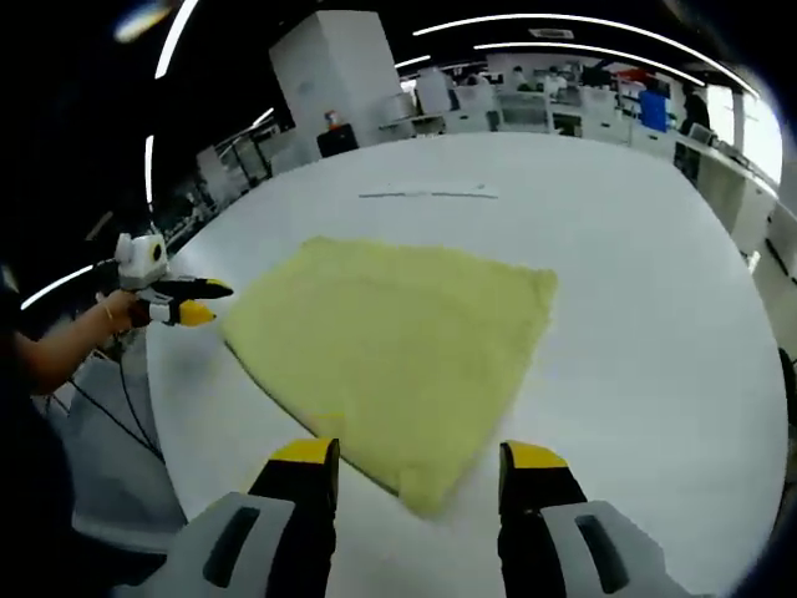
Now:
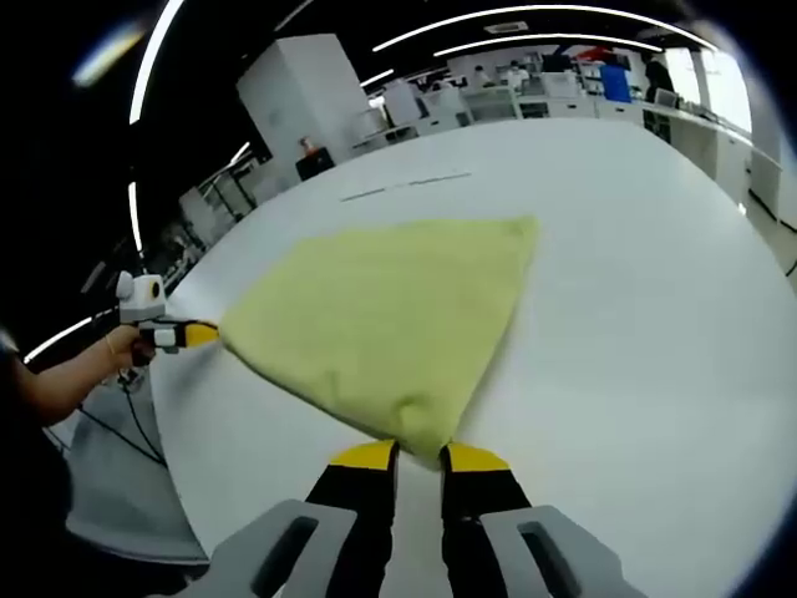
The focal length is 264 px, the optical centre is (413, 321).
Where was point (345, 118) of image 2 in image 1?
[375, 98]
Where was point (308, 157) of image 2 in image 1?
[331, 132]
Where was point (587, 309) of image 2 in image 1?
[582, 392]
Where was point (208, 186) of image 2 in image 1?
[226, 146]
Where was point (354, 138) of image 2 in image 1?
[381, 120]
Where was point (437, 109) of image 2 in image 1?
[469, 103]
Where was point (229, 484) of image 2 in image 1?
[226, 488]
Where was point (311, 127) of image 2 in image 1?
[339, 102]
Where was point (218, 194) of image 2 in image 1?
[235, 156]
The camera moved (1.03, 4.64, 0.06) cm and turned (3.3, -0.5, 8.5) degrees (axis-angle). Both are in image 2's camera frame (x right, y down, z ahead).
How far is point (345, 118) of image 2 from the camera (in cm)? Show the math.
Match in image 1: (375, 98)
Lens distortion: too large to triangulate
Depth by eye ≈ 230.5 cm
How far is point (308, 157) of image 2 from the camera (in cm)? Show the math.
Match in image 1: (331, 132)
Lens distortion: too large to triangulate
Depth by eye ≈ 224.6 cm
